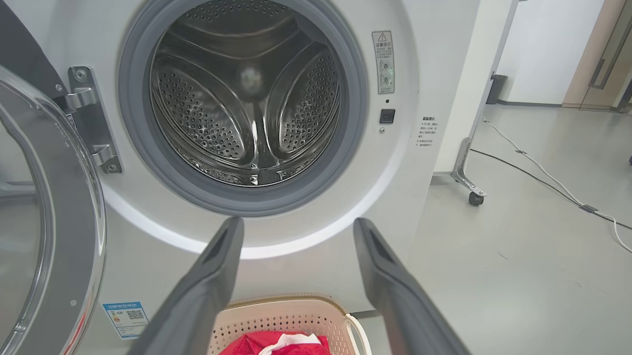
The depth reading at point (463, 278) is 75 cm.
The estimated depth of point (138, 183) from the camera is 37 cm.
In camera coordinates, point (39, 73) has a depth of 23 cm.
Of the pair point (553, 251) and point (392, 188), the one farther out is point (553, 251).
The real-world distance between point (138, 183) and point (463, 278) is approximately 80 cm.
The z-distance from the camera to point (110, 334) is 53 cm.
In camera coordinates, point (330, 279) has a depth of 52 cm.
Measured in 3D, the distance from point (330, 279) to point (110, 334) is 47 cm.
